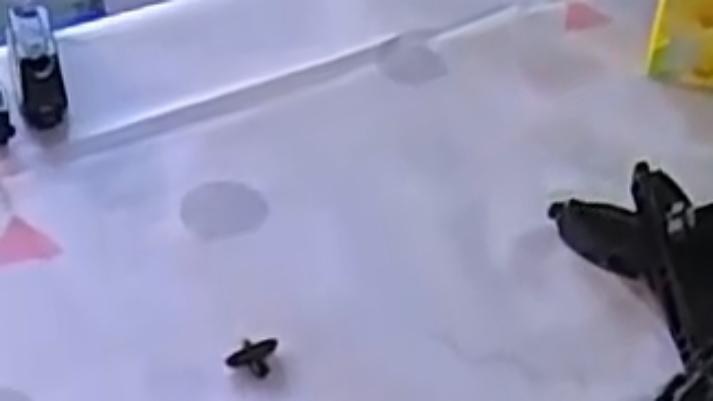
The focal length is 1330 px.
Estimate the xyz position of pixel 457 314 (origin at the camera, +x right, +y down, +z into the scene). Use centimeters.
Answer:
(3.7, 4.1, 48.4)

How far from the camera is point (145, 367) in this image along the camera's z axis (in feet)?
1.457

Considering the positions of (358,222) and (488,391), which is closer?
(488,391)

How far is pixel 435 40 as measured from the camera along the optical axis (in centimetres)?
58.5

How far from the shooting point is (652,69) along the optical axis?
583 millimetres

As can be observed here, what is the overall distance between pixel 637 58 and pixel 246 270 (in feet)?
0.707

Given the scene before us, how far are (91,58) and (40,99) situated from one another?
0.041 m

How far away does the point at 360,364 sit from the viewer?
0.460m

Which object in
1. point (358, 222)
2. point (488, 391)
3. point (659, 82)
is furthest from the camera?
point (659, 82)

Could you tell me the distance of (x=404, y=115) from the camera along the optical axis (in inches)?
21.91

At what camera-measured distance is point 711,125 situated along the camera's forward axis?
0.573 meters

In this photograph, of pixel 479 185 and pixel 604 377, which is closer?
pixel 604 377

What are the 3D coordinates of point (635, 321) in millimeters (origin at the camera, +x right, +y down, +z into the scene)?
(101, 44, 481)

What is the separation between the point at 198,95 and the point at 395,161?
86mm

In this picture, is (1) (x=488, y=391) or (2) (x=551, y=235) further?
(2) (x=551, y=235)

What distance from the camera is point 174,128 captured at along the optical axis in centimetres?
53.8

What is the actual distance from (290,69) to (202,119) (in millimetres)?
47

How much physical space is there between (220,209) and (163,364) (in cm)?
7.6

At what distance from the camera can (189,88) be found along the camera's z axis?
54.9 centimetres

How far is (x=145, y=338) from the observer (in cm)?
45.3

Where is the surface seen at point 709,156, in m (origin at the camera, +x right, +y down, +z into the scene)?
(0.152, -0.019, 0.562)

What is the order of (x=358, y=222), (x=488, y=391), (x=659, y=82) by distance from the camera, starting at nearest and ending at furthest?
1. (x=488, y=391)
2. (x=358, y=222)
3. (x=659, y=82)

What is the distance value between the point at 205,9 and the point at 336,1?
58 mm
